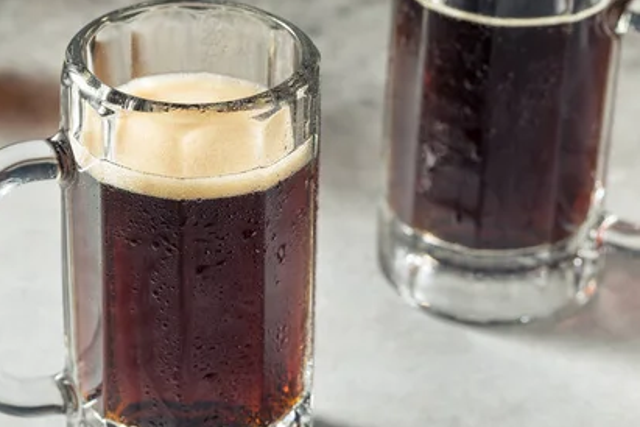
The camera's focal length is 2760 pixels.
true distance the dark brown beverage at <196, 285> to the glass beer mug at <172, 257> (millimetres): 13
